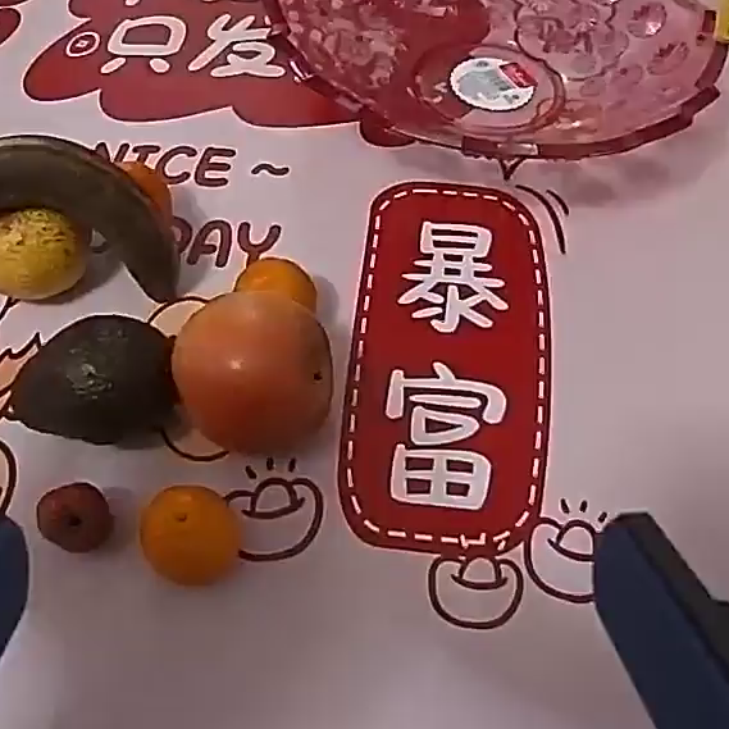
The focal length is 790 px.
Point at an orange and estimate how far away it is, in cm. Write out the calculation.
Pixel: (190, 533)
Endpoints: (140, 536), (240, 536)
Apparent span = 240 - 140 = 100 px
True span ~ 3.9 cm
Depth = focal length * true span / apparent span = 790 * 3.9 / 100 = 30.8 cm
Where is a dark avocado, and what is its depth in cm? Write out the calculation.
Pixel: (98, 383)
Endpoints: (84, 441), (111, 316)
Apparent span = sqrt((111 - 84)**2 + (441 - 316)**2) = 128 px
True span ~ 5.4 cm
Depth = focal length * true span / apparent span = 790 * 5.4 / 128 = 33.3 cm
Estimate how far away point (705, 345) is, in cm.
35.5
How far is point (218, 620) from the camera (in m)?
0.295
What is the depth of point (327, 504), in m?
0.323
